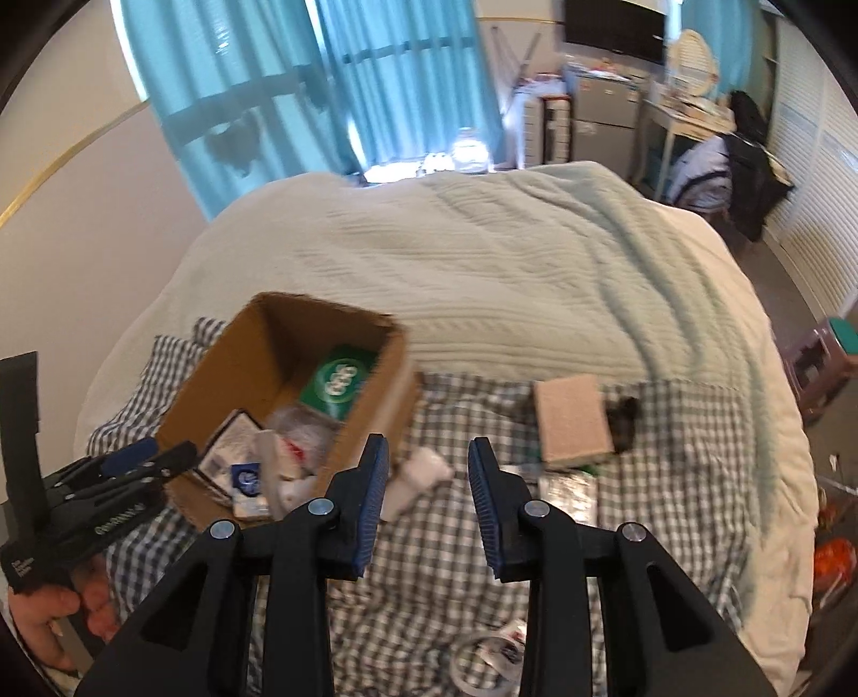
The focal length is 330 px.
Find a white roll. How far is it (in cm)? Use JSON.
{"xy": [423, 474], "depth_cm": 35.6}
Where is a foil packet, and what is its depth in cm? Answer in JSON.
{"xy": [568, 492], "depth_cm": 33.7}
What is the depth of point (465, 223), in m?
0.617
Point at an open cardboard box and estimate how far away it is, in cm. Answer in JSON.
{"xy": [225, 369], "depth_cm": 36.1}
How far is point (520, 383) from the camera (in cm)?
41.2
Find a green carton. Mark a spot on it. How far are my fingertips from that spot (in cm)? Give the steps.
Where the fingertips would meet: pixel (431, 446), depth ≈ 12.9 cm
Green carton: pixel (337, 380), depth ≈ 36.3 cm
Ahead = object depth - fingertip depth = 36.3 - 12.9 = 23.4 cm
Right of the fingertips ≈ -10.4 cm
Down from the fingertips ≈ -0.8 cm
Distance = √(ahead² + right² + down²) = √(23.4² + (-10.4)² + (-0.8)²) = 25.6 cm
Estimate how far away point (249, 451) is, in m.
0.350
